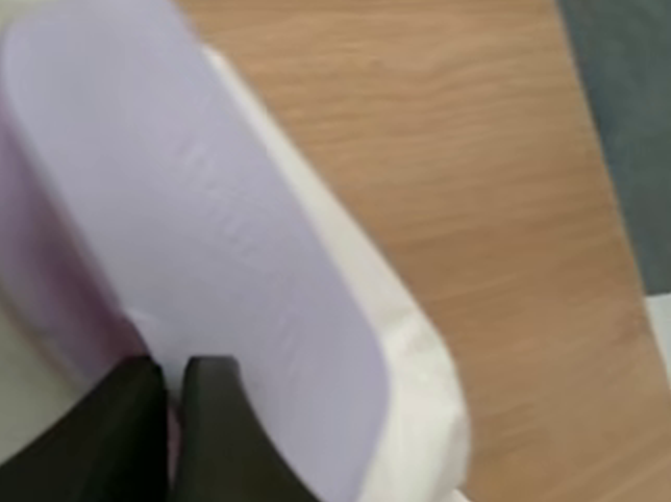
Question: Guess how far the point at (578, 34) is from the lens.
Answer: 13.6 in, roughly.

Question: If you measured from the camera, would the point at (559, 425) or the point at (151, 378) be closer?
Answer: the point at (151, 378)

Question: If I'm looking through this camera, how far away is the point at (132, 94)?
Answer: 5.1 in.

Question: For this image, determine the depth of the point at (617, 101).
Answer: Somewhere near 13.4 in.

Question: Please tell me the depth of the point at (330, 350) as seen from the camera.
Answer: I'd estimate 5.6 in.

Question: Work out how far the point at (265, 313) is from the camera's viewpoint.
Answer: That's 5.4 in.

